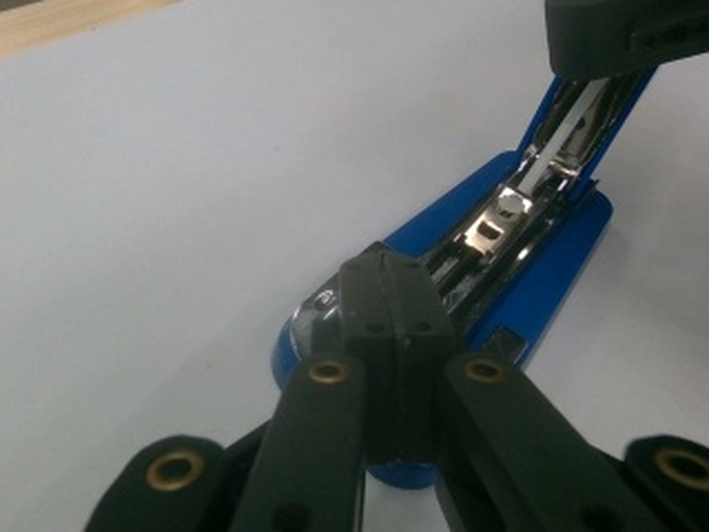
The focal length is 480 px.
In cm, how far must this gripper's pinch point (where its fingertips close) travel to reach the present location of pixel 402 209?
7.6

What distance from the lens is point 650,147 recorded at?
227mm

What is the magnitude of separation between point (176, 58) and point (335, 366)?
22.0 centimetres

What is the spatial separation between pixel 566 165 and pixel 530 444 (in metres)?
0.123

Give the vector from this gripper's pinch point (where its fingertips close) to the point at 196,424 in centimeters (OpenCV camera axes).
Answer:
(-4.5, 3.3, 0.8)

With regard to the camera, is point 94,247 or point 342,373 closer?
point 342,373

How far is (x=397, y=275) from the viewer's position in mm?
99

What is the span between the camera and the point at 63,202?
16.6cm

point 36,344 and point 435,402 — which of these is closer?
point 435,402

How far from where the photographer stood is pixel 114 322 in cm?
13.9

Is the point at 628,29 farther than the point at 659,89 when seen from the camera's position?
No

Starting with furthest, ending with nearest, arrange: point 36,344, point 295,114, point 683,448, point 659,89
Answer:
point 659,89
point 295,114
point 36,344
point 683,448

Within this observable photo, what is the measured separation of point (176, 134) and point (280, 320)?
10.3cm

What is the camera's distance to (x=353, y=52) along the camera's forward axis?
258 mm

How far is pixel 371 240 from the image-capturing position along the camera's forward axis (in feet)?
0.562

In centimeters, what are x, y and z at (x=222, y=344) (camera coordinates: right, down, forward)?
(-3.8, 2.3, 13.8)

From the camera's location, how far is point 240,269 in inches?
6.16

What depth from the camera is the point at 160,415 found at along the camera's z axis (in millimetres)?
123

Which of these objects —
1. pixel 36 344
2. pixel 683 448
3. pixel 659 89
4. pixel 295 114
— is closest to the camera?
pixel 683 448

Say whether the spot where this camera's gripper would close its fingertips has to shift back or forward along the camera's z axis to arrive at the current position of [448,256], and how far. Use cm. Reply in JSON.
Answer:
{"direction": "forward", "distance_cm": 2.4}

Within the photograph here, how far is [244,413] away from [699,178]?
0.213 m

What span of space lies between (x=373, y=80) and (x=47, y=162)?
151 mm

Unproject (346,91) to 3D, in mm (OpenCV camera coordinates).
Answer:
(-4, -84, 232)

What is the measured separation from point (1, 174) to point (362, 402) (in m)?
0.178

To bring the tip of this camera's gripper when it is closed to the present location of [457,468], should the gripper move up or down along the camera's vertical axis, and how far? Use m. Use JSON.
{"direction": "down", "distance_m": 0.022}

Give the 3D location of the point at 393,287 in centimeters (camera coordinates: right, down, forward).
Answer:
(0.7, 0.4, 9.5)

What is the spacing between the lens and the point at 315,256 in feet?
0.537
